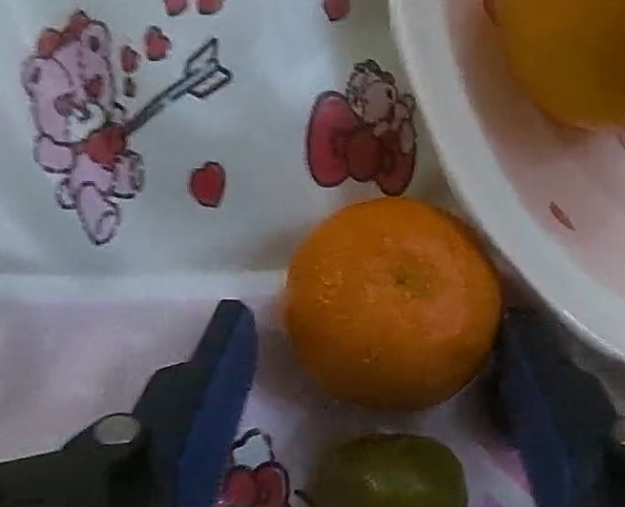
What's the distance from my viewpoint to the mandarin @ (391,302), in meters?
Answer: Approx. 0.107 m.
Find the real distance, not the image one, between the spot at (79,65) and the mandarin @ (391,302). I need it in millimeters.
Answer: Approx. 88 mm.
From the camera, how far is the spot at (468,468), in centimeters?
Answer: Approx. 13.2 cm.
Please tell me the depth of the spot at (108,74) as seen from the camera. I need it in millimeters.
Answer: Approx. 125 mm.
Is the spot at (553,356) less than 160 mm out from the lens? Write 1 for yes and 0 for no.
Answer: 1
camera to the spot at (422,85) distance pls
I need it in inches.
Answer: Approx. 4.4 in.
